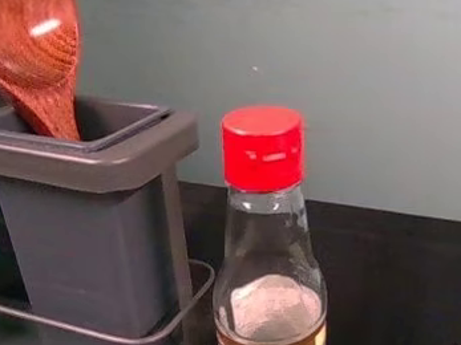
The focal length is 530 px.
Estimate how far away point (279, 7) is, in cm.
72.7
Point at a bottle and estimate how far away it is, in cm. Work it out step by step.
Location: (270, 297)
Opposite edges: (214, 291), (326, 291)
Size in the image = 326 - 214 = 112 px
True size ≈ 4.5 cm
Depth = focal length * true size / size in the image = 530 * 4.5 / 112 = 21.3 cm
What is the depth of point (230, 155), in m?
0.179
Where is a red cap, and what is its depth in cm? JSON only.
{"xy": [263, 136], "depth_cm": 17.2}
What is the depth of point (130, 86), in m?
0.854
